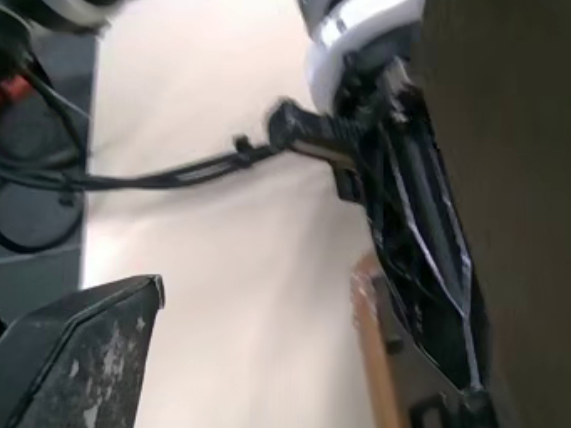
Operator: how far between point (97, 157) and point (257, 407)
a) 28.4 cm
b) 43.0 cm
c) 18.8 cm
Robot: c)
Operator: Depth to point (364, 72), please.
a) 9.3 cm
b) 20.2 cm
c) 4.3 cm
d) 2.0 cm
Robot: b)
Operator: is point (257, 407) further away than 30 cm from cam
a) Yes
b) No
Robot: b)
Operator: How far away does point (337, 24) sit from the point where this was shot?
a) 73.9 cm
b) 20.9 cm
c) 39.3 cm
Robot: b)
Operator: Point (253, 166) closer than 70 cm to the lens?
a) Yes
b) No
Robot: a)
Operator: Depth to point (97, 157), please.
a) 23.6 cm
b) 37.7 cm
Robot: b)
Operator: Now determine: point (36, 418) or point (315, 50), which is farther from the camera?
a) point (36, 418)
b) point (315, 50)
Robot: b)
